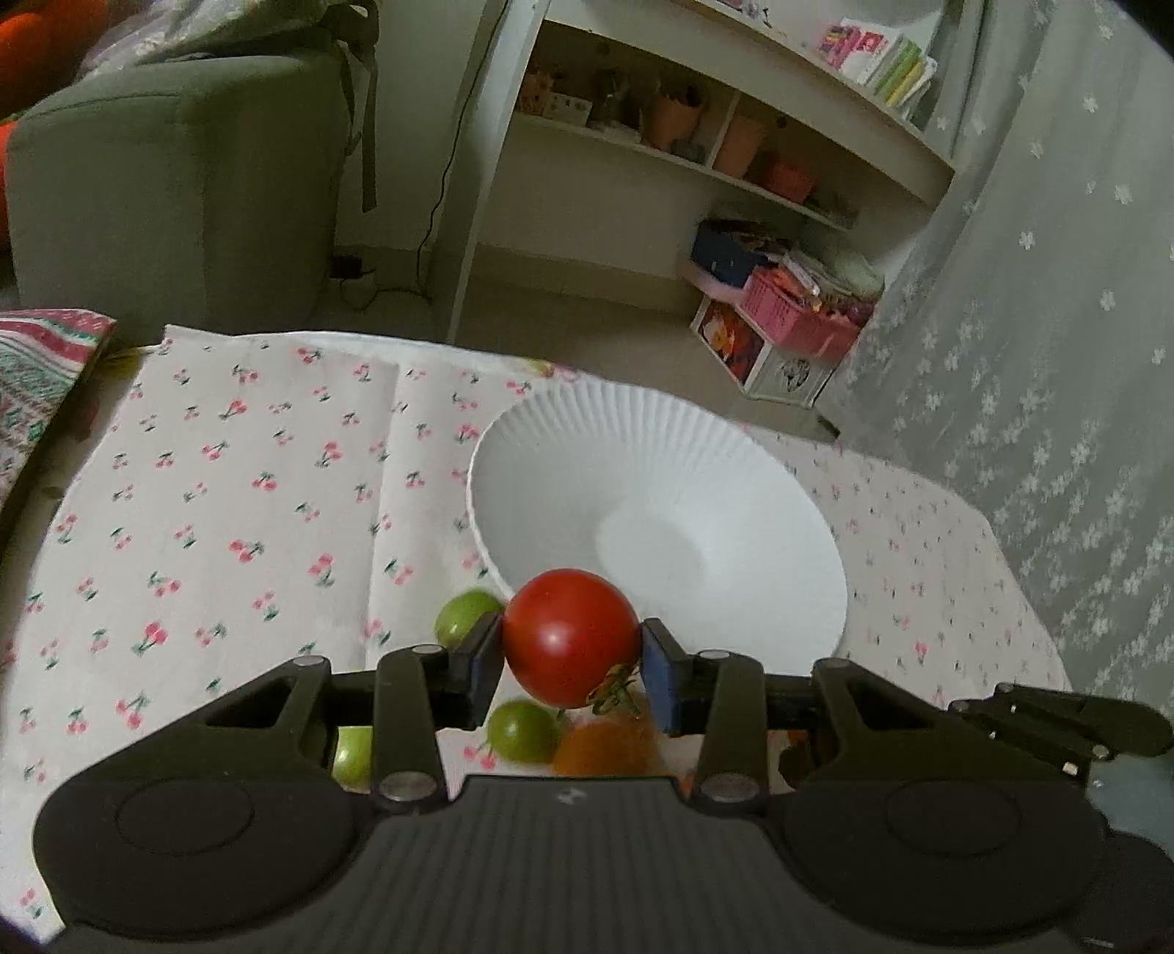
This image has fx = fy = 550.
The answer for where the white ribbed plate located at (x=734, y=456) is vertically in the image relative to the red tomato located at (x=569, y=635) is up.
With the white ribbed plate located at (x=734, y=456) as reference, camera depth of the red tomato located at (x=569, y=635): closer.
